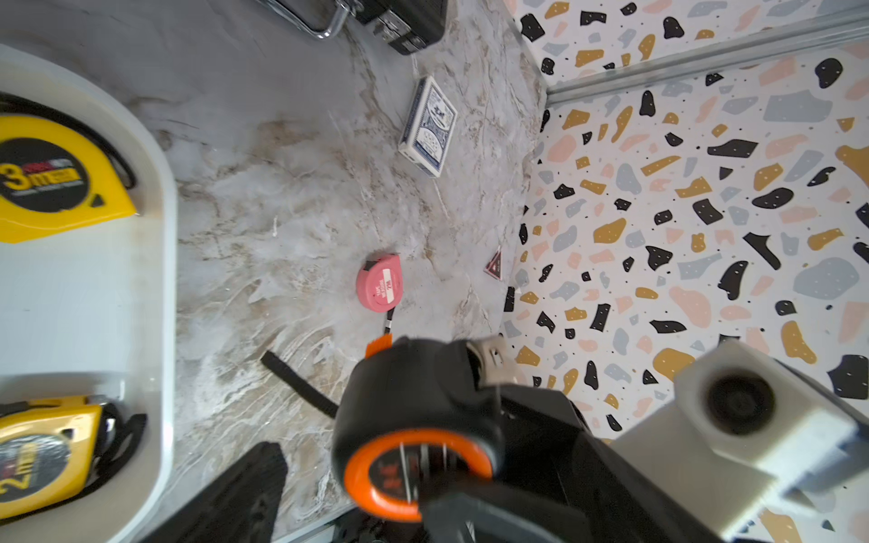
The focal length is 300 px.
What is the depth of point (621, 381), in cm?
56.0
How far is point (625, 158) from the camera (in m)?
0.600
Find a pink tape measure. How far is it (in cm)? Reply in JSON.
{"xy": [378, 281], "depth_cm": 35.1}
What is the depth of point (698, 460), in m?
0.112
